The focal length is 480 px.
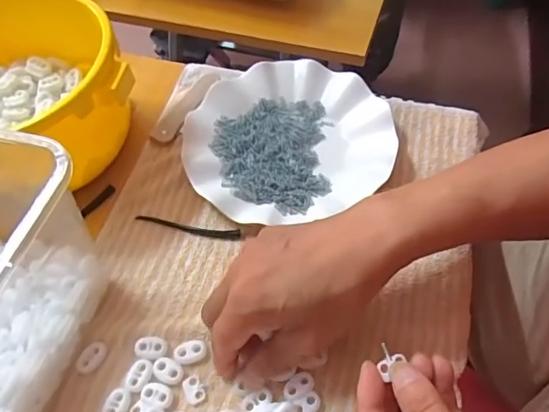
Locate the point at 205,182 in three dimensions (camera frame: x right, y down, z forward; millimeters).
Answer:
(-57, -20, 405)

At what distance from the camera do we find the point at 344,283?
277 millimetres

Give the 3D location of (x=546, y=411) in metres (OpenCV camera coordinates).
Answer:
(0.224, 0.169, 0.384)

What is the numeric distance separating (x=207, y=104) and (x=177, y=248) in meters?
0.141

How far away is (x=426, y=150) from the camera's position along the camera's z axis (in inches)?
17.15

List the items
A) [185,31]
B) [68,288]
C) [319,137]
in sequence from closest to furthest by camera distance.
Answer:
[68,288], [319,137], [185,31]

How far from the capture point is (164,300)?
37.2 cm

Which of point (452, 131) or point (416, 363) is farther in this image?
point (452, 131)

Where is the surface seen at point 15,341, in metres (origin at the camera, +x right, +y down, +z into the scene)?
(-0.171, 0.090, 0.330)

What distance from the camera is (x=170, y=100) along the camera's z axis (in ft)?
1.600

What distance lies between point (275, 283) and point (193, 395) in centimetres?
11.4

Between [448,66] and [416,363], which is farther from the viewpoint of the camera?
[448,66]

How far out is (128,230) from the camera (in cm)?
40.9

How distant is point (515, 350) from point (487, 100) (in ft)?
3.185

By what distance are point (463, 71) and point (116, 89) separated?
1.136 meters

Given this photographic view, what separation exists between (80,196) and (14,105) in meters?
0.107

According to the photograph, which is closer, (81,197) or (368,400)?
(368,400)

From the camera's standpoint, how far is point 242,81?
47.1 cm

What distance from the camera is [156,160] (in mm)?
447

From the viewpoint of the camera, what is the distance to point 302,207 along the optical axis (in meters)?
0.391

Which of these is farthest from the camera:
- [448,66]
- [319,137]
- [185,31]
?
[448,66]

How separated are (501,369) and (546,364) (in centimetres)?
6.5

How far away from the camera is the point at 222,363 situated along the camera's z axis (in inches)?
12.29
